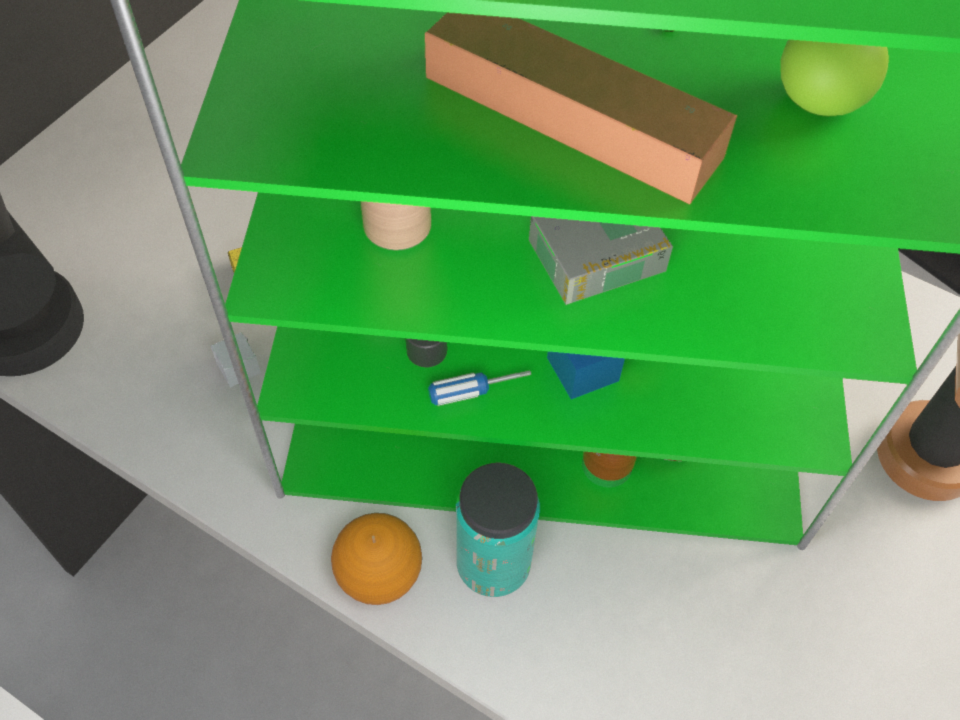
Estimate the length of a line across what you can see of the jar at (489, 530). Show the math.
True size ≈ 6.8 cm
Opposite edges: (456, 530), (536, 530)
Apparent size = 536 − 456 = 80 px
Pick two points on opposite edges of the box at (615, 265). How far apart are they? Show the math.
True size ≈ 9.7 cm
Opposite edges: (540, 259), (665, 270)
Apparent size = √((665 − 540)² + (270 − 259)²) = 125 px
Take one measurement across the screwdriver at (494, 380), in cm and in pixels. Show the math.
True size ≈ 9.2 cm
Opposite edges: (429, 395), (530, 372)
Apparent size = √((530 − 429)² + (395 − 372)²) = 104 px
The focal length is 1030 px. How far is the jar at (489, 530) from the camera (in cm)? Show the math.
Depth = focal length × true size ÷ apparent size = 1030 × 6.8 ÷ 80 = 87.5 cm
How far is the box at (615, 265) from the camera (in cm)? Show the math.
Depth = focal length × true size ÷ apparent size = 1030 × 9.7 ÷ 125 = 79.9 cm
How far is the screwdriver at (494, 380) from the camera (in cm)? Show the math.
Depth = focal length × true size ÷ apparent size = 1030 × 9.2 ÷ 104 = 91.1 cm
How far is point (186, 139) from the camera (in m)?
1.287
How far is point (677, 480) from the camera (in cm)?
103.1
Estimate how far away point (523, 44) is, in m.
0.661
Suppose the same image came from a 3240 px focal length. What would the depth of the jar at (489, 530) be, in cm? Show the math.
Depth = focal length × true size ÷ apparent size = 3240 × 6.8 ÷ 80 = 275.4 cm
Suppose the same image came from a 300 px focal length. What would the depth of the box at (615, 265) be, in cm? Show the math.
Depth = focal length × true size ÷ apparent size = 300 × 9.7 ÷ 125 = 23.3 cm
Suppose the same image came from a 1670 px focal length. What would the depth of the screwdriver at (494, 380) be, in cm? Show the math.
Depth = focal length × true size ÷ apparent size = 1670 × 9.2 ÷ 104 = 147.7 cm
